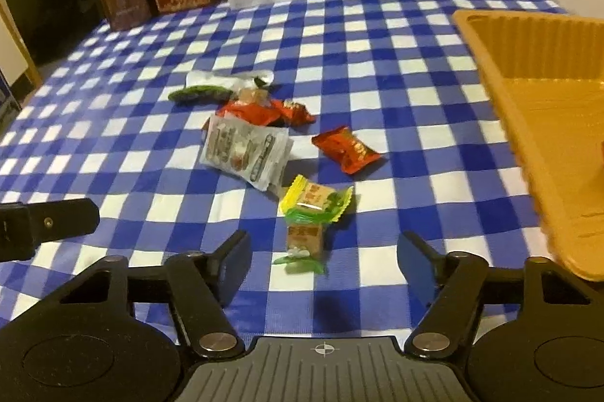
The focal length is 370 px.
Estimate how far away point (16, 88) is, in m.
1.11
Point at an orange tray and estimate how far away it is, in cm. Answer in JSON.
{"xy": [510, 106], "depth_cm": 20.4}
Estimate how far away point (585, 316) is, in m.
0.06
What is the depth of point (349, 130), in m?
0.28
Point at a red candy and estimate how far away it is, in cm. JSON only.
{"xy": [345, 150], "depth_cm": 26.7}
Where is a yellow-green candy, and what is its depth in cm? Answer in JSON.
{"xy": [315, 198], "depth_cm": 24.0}
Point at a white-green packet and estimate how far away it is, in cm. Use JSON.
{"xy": [218, 87], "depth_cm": 34.9}
